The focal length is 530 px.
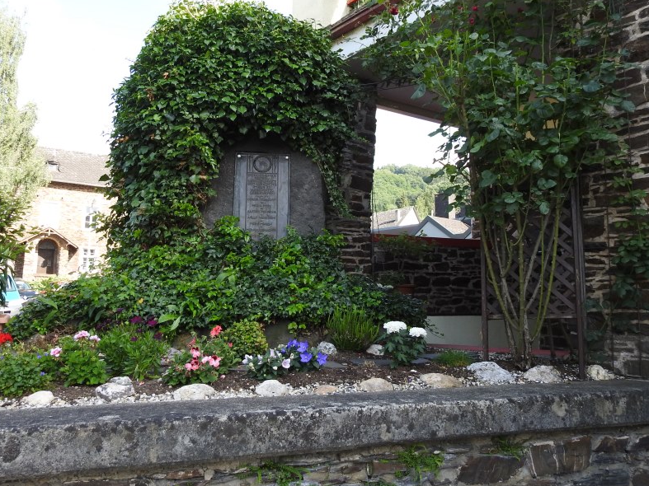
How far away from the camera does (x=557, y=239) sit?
12.1 feet

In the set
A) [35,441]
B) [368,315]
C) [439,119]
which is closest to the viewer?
[35,441]

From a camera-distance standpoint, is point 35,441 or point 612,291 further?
point 612,291

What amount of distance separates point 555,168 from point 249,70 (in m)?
3.30

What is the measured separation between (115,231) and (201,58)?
6.60 feet

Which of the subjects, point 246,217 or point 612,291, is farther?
point 246,217

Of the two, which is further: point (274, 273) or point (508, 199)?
point (274, 273)

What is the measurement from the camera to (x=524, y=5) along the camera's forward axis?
509 cm

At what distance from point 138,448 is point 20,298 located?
12.8 metres

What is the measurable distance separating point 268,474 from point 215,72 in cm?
423

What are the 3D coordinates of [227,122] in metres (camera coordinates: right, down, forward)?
(-1.02, -1.27, 5.57)

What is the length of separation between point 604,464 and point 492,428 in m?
0.85

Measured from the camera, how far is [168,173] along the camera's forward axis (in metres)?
5.22

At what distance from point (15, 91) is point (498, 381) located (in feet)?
77.5

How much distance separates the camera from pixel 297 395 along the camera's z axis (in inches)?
111

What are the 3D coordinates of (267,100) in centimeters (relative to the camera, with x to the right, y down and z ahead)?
(-59, -148, 548)

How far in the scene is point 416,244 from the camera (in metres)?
7.45

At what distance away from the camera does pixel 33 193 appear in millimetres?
20822

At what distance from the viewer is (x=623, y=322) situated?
143 inches

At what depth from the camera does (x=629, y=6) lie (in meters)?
3.79

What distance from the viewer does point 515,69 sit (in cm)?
332

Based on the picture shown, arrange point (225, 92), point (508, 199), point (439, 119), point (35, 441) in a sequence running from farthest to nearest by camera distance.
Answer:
point (439, 119) → point (225, 92) → point (508, 199) → point (35, 441)

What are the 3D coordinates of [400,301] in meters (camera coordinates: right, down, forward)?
(0.70, 0.54, 4.89)
